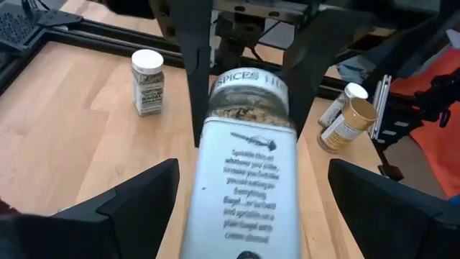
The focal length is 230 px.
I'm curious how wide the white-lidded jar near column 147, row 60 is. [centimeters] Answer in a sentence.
The true width of the white-lidded jar near column 147, row 60 is 5 cm.
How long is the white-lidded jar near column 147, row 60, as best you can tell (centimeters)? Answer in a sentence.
At its longest, the white-lidded jar near column 147, row 60 measures roughly 11 cm.
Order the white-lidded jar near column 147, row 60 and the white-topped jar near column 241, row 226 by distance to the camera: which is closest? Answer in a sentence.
Of the white-lidded jar near column 147, row 60 and the white-topped jar near column 241, row 226, the shallower in depth is the white-topped jar.
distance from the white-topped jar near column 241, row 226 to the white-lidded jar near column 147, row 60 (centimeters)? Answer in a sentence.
The 3D distance between the white-topped jar near column 241, row 226 and the white-lidded jar near column 147, row 60 comes to 32 cm.
